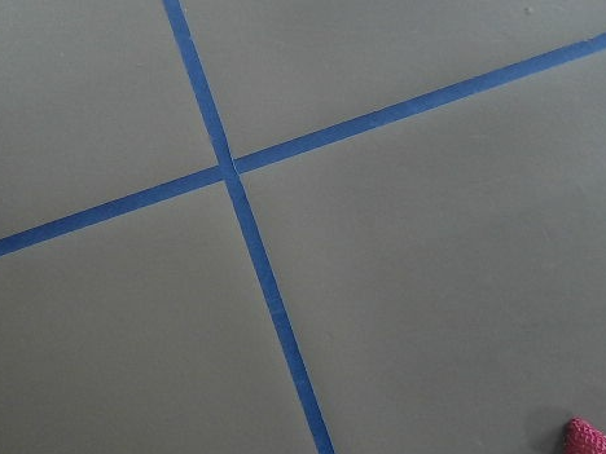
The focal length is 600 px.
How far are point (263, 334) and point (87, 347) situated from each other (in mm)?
109

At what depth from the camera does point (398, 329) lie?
37.6 centimetres

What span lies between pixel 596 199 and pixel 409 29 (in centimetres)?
15.7

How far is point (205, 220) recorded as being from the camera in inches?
14.73

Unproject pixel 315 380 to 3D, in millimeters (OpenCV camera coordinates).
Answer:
(8, 95, 378)

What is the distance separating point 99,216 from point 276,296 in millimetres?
120

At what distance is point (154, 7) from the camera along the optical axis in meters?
0.37

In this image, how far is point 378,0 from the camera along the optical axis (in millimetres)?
366

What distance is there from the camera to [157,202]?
14.73 inches

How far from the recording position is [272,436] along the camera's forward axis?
1.248 ft

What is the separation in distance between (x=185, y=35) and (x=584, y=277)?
0.29 metres

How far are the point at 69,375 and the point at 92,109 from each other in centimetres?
16.6

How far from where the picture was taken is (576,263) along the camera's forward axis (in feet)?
1.22

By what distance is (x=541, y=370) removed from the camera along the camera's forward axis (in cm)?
37.6

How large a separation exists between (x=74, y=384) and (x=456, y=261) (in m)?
0.25

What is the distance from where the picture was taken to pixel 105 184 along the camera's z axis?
37.4 centimetres

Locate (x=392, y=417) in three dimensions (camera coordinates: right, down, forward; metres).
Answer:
(0.056, 0.118, 0.379)

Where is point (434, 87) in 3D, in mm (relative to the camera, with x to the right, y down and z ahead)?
(81, -87, 368)
